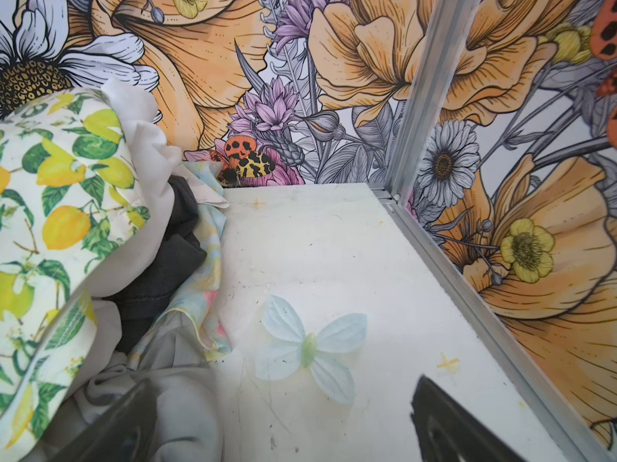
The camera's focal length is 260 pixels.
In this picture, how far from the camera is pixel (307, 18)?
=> roughly 36.3 cm
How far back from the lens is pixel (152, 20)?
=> roughly 32.6 cm
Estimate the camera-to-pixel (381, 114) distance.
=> roughly 45.8 cm
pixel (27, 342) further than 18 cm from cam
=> no
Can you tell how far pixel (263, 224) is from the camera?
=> roughly 36.6 cm
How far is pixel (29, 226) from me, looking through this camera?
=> roughly 12.0 cm
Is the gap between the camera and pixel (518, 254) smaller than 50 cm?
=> yes
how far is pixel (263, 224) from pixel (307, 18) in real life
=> roughly 26.7 cm
